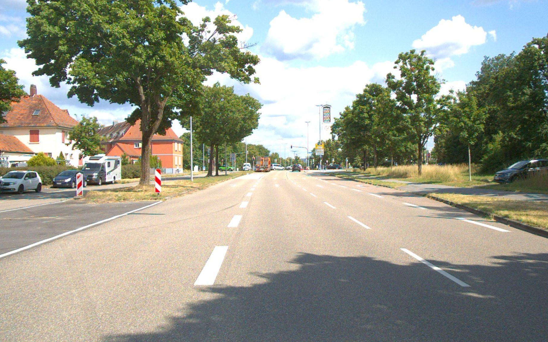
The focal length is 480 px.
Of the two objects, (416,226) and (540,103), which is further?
(540,103)

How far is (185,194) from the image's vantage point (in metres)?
25.3

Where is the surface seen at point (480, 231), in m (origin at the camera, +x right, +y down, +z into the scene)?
(4.90, 1.36, 11.41)

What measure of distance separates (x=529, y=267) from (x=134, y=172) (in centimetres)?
6118

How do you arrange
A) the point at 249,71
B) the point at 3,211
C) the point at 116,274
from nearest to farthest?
the point at 116,274 → the point at 3,211 → the point at 249,71

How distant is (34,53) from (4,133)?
1552 inches

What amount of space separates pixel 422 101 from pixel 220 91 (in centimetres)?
2367

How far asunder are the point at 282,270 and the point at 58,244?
4.71m

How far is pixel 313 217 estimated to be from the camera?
1437cm

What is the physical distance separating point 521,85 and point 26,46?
152ft

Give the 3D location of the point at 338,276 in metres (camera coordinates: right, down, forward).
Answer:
(0.89, 1.40, 6.72)

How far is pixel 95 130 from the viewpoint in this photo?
5353 cm

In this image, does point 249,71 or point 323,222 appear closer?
point 323,222

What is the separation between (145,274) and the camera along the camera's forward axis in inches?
269

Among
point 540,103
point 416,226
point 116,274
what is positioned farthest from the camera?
point 540,103

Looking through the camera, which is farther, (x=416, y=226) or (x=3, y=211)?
(x=3, y=211)

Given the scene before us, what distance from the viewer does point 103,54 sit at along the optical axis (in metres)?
29.1

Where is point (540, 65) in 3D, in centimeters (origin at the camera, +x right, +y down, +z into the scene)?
(2728, -1026, 4912)

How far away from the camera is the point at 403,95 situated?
5271cm

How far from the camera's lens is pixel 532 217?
41.1 feet

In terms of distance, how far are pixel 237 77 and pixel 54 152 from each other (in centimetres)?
3871

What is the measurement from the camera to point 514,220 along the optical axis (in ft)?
43.5

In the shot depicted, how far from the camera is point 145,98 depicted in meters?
28.4
